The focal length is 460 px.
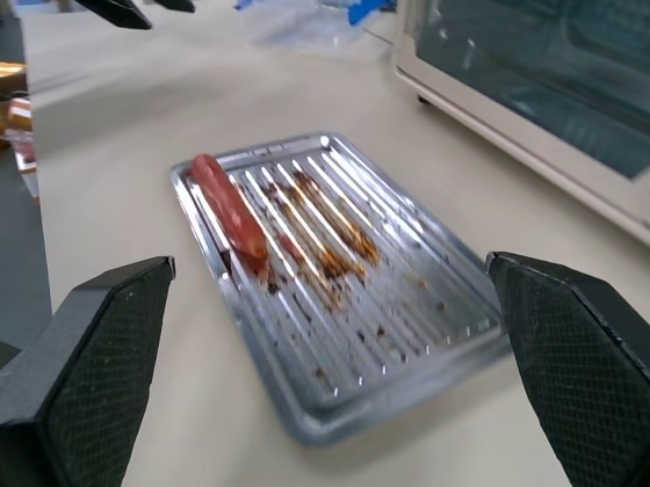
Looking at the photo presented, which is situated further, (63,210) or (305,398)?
(63,210)

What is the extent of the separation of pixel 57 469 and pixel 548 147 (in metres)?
0.321

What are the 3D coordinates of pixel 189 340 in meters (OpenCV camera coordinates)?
(-0.071, 0.051, 0.239)

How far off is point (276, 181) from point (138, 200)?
102 millimetres

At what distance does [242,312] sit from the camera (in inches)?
9.67

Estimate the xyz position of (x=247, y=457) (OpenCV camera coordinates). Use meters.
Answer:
(-0.032, 0.090, 0.192)

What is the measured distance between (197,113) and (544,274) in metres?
0.406

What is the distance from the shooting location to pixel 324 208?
1.039ft

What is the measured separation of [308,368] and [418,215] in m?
0.139

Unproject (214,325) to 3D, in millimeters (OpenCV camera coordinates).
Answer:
(-60, 44, 246)

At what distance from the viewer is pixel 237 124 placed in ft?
1.356

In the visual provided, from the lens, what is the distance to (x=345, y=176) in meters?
0.345

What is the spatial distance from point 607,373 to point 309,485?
0.486ft

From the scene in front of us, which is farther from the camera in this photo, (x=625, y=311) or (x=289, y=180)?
(x=289, y=180)

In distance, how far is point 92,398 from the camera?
2.51 inches

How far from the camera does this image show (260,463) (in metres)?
0.190

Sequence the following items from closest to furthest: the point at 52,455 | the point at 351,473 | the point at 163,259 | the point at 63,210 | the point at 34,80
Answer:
the point at 52,455 < the point at 163,259 < the point at 351,473 < the point at 63,210 < the point at 34,80

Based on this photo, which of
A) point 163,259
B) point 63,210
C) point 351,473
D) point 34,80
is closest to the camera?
point 163,259

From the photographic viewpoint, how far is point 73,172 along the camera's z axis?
355 mm

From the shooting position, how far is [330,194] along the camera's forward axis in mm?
328

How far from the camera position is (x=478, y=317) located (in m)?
0.247

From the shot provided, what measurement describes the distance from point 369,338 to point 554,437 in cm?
16.3

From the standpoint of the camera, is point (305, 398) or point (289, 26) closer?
point (305, 398)
